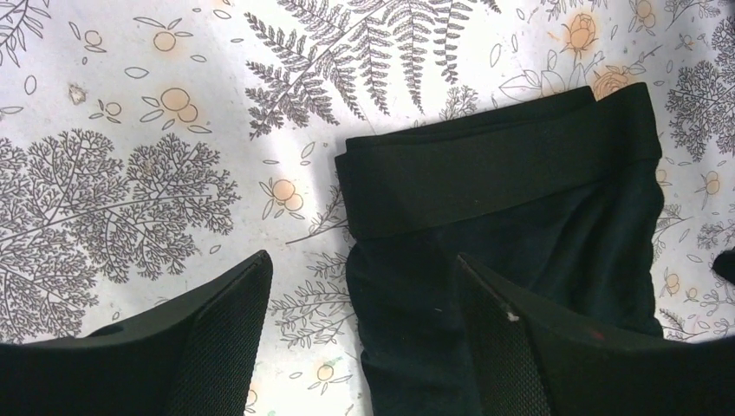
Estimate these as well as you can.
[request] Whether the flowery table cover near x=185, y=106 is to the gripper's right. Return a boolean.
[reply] False
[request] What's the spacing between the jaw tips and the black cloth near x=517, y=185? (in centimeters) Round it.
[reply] 9 centimeters
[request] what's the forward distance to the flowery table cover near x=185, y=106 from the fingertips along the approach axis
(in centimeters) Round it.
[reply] 6 centimeters
